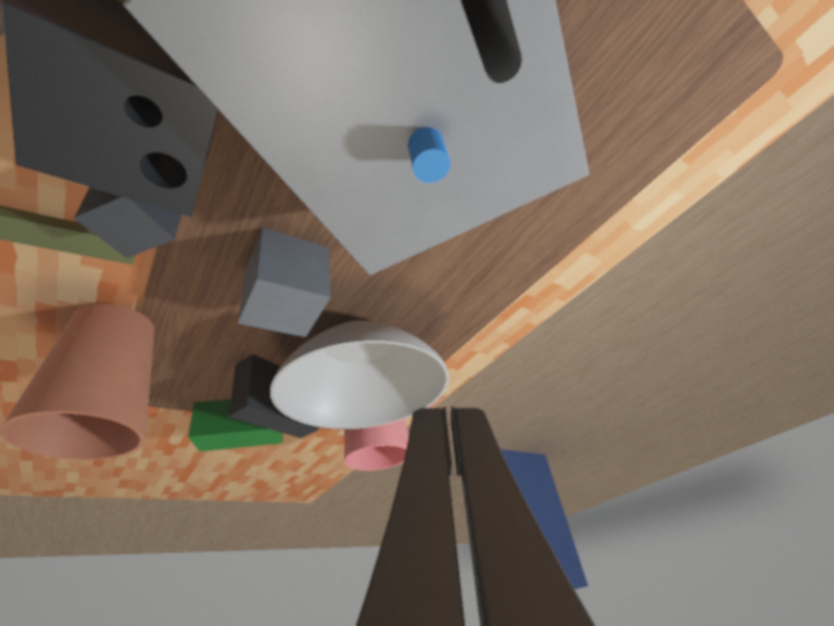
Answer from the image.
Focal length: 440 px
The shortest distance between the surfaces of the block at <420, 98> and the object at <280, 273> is 4.8 cm.
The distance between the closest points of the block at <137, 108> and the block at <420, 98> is 0.7 cm.
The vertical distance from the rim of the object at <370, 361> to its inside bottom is 5.2 cm.
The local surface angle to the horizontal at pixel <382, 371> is 42°.
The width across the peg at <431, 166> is 1.7 cm.
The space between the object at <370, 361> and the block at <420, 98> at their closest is 8.4 cm.
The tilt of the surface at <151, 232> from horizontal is 0°.
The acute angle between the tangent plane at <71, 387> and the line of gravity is 7°.
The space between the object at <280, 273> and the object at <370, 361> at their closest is 1.1 cm.
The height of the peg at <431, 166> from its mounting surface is 1.8 cm.
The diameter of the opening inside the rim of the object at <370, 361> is 15.3 cm.
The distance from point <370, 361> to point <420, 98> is 31.0 cm.
